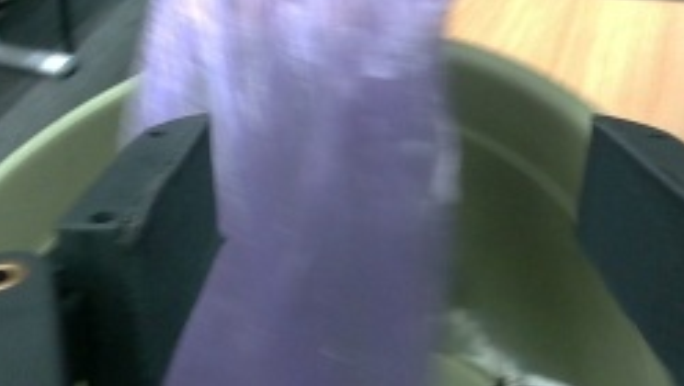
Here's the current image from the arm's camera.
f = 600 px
Question: What's the z-distance of pixel x=610, y=153 from the camera in inches? Return JSON.
Answer: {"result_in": 3.6}

Question: Estimate, in the real 3D scene, the distance from pixel x=117, y=73 to pixel x=478, y=92. (Unit: inches) Return JSON.
Answer: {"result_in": 67.2}

Question: Is pixel x=95, y=257 at less than 2 inches from the camera? Return JSON.
Answer: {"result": false}

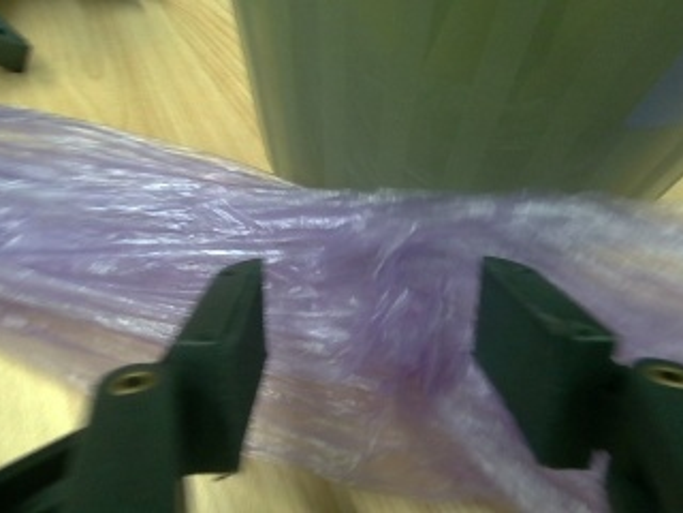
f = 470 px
Question: What's the z-distance of pixel x=649, y=146 from the camera in inches? Return JSON.
Answer: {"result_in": 4.2}

Question: Estimate, in the real 3D scene, the distance from pixel x=161, y=133 to pixel x=447, y=184. (Unit: inches) Return JSON.
Answer: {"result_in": 5.3}

Question: Is pixel x=161, y=133 at less than 3 inches from the camera? Return JSON.
Answer: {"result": false}

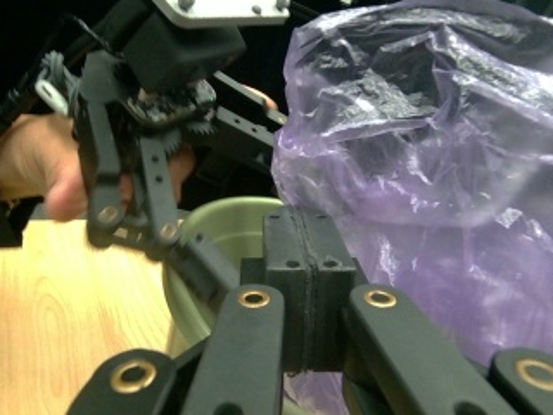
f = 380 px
Question: What's the z-distance of pixel x=11, y=267 from the camera in inches? Return JSON.
Answer: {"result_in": 16.0}

Question: Estimate, in the real 3D scene, the distance from pixel x=78, y=367 to pixel x=11, y=267. (Unit: inches) Return JSON.
Answer: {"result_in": 6.2}

Question: Is pixel x=56, y=320 at less than 22 inches from the camera? Return JSON.
Answer: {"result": true}

